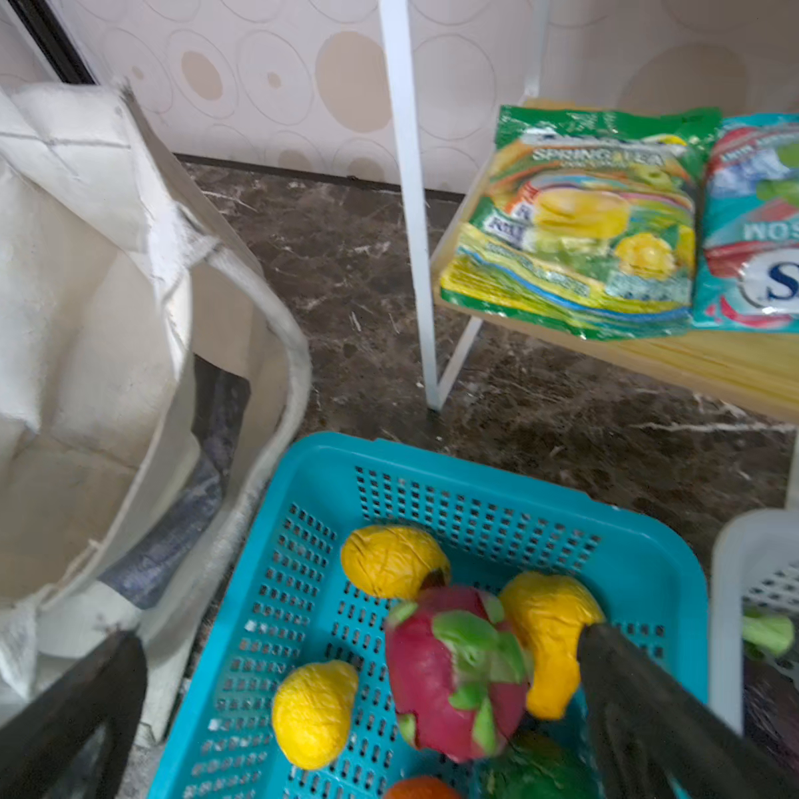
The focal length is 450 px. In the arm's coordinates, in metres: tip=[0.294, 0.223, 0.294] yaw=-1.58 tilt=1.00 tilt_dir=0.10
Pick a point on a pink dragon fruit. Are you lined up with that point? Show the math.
Pink dragon fruit: pixel (456, 671)
Spot straight below the gripper: (411, 661)
Gap right in the picture ≈ 0.023 m
Gap up in the picture ≈ -0.004 m
Picture right, in the arm's axes = (cos(yaw), sin(yaw)) = (cos(-1.58), sin(-1.58)) = (-0.009, -1.000)
Picture up, in the arm's axes = (-sin(yaw), cos(yaw)) = (1.000, -0.009)
Move = gap right × picture right + gap up × picture up = 0.023 × (-0.009, -1.000) + (-0.004) × (1.000, -0.009) = (-0.004, -0.023) m
Target = tip + move = (0.294, 0.223) + (-0.004, -0.023) = (0.290, 0.200) m
Length of the move = √((-0.004)² + (-0.023)²) = 0.023 m
Lined up (within 0.02 m)? 0.023 ≥ 0.02, so no
